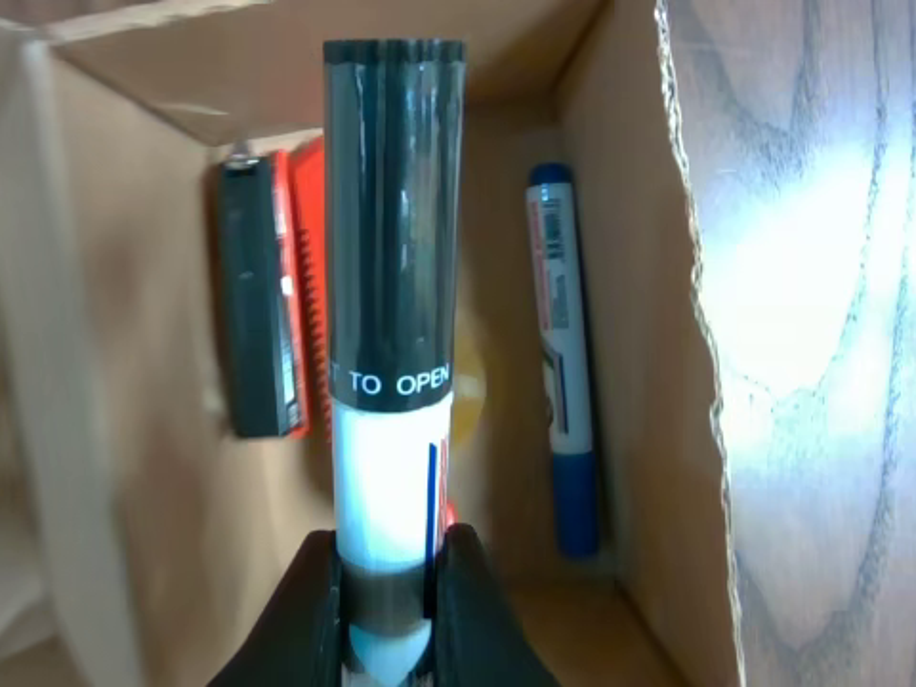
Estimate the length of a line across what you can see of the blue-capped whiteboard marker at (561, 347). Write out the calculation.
Actual span: about 13.9 cm
Opposite edges: (547, 165), (579, 556)
Apparent span = sqrt((579 - 547)^2 + (556 - 165)^2) = 392 px
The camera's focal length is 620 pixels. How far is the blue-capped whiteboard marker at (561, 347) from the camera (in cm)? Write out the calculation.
Depth = focal length * actual span / apparent span = 620 * 13.9 / 392 = 22.0 cm
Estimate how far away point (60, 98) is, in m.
0.144
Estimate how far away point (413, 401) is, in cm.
7.4
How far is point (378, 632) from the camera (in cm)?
8.1
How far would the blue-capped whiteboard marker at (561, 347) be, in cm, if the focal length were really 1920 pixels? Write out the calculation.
Depth = focal length * actual span / apparent span = 1920 * 13.9 / 392 = 68.1 cm
